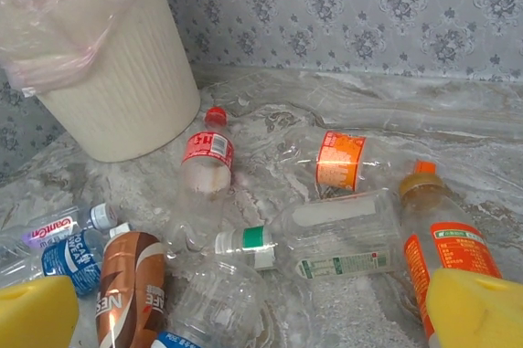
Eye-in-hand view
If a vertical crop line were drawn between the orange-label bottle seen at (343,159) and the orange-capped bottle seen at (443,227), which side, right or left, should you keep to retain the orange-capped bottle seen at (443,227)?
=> right
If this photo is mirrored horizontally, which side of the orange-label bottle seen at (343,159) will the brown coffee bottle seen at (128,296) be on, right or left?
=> right
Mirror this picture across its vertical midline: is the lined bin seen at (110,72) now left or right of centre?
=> right
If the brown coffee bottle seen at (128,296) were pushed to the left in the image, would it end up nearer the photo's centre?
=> no
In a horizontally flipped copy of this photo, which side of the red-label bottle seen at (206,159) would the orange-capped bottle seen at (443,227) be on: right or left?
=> left
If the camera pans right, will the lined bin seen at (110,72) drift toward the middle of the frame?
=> no
